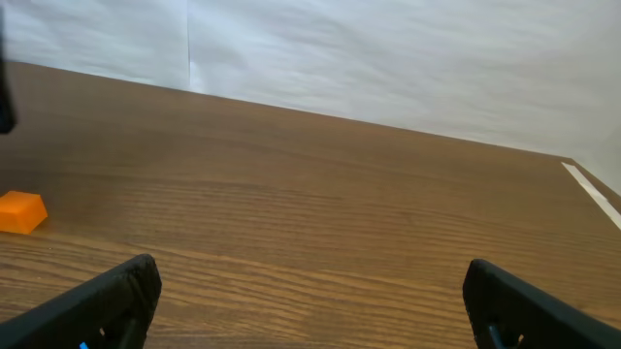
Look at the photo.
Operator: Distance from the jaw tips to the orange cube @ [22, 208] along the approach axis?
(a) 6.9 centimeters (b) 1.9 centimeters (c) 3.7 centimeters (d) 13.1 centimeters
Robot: d
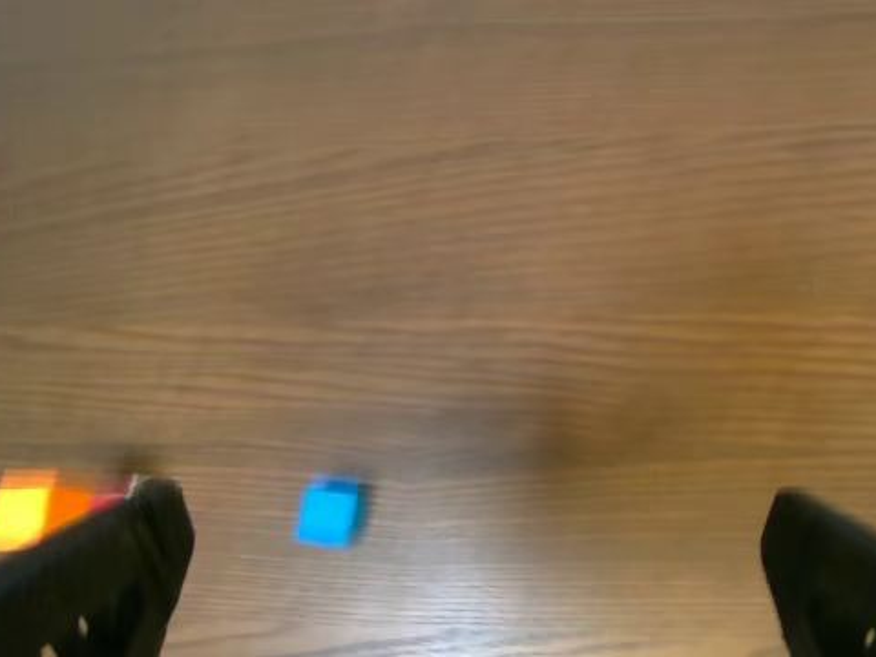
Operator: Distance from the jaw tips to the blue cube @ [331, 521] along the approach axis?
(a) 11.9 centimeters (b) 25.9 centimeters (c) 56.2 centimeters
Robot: a
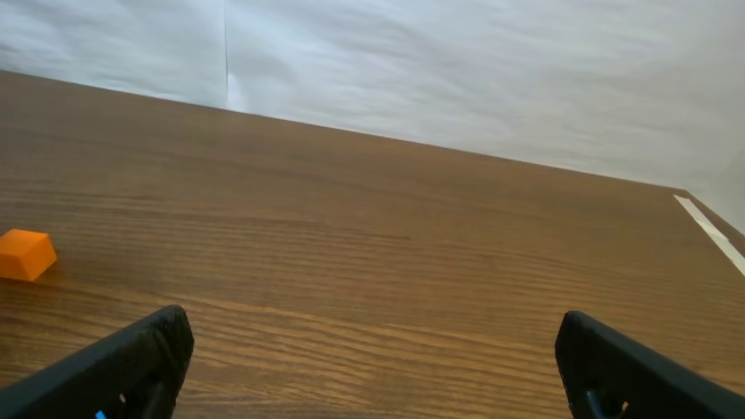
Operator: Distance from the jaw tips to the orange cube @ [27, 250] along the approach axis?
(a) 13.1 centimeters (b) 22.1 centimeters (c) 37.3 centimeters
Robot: a
